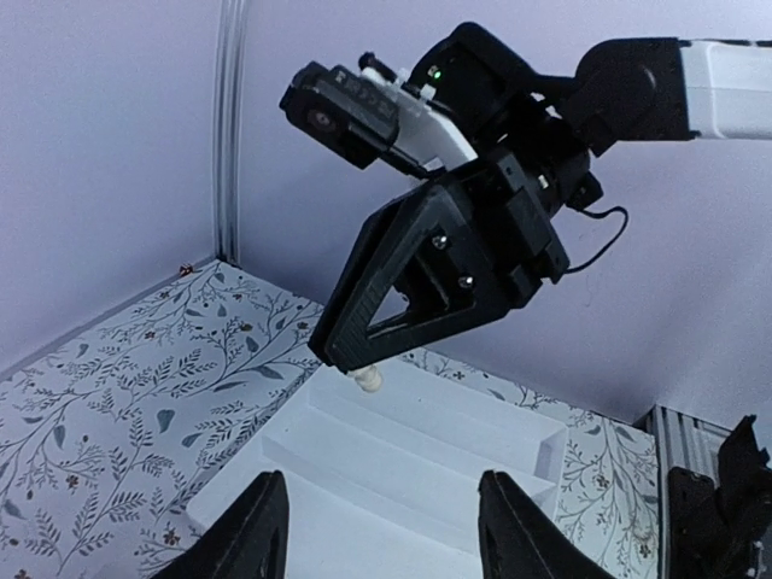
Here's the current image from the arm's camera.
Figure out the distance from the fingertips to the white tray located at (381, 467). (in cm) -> 29
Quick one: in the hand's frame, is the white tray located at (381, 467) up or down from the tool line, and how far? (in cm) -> 22 down
